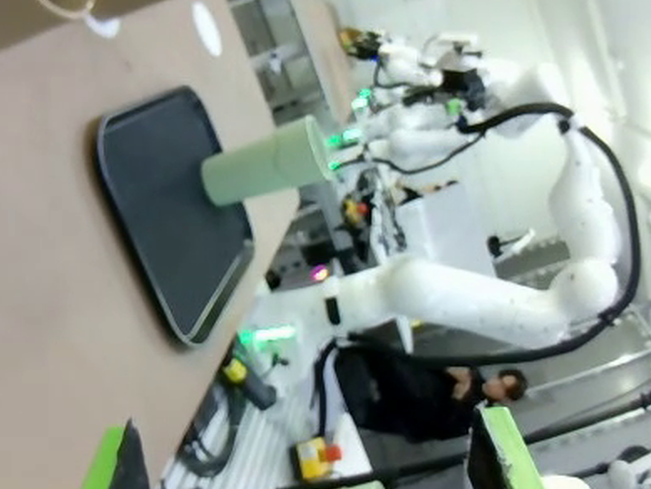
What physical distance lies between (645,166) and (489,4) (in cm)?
208.4

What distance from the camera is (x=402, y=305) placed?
1.126 m

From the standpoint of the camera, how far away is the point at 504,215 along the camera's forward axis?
196.31 inches

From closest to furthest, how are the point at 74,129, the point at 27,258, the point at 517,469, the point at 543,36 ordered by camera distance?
the point at 517,469, the point at 27,258, the point at 74,129, the point at 543,36

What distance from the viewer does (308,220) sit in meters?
2.925

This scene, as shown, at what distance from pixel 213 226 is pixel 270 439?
0.542 m

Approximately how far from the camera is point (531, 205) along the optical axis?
4.950 metres

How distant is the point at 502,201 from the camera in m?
4.962

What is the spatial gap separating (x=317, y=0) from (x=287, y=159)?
8.055 ft

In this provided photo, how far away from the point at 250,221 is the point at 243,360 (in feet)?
1.102

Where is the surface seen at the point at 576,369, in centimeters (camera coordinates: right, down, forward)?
(181.3, 89.7, 409.5)

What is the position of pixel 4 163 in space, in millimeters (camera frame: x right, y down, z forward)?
(-244, -61, 419)

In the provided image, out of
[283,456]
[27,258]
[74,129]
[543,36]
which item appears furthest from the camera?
[543,36]

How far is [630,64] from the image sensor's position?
3.481 meters

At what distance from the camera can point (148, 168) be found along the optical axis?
64.8 centimetres

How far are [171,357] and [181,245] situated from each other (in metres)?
0.145

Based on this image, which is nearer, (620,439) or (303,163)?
(303,163)

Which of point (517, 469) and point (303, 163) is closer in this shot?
point (517, 469)

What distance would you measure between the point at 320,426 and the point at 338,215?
4.640ft

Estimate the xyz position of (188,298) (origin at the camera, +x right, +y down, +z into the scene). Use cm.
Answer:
(-15.0, 6.1, 66.1)

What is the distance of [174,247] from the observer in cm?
66.7

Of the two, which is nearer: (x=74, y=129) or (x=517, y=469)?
(x=517, y=469)

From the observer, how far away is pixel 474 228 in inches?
107.03
